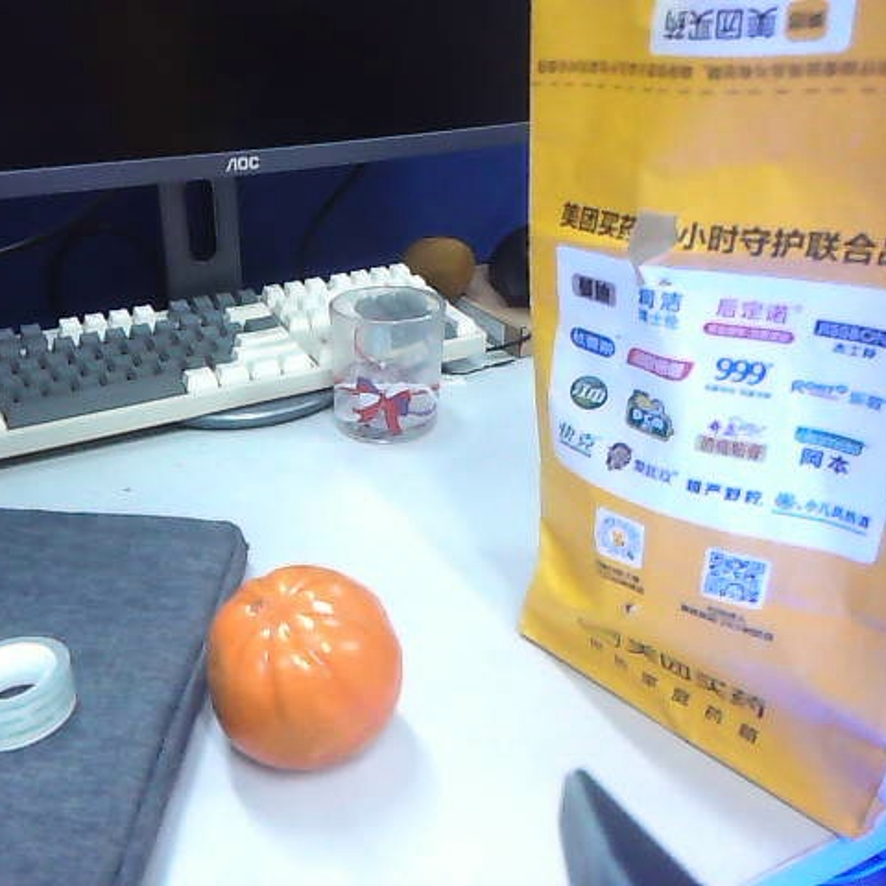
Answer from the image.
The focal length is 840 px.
Q: the glossy orange at x=301, y=656, width
Roughly is fine.
A: 7 cm
Q: what is distance of the yellow paper bag to the camera
Roughly is fine.
A: 23 cm
Q: Determine the distance from the glossy orange at x=301, y=656 to the yellow paper bag at x=713, y=137. Roughly is fine.
A: 21 cm
Q: Distance of the glossy orange at x=301, y=656 from the lens? Roughly is fine.
A: 30 cm
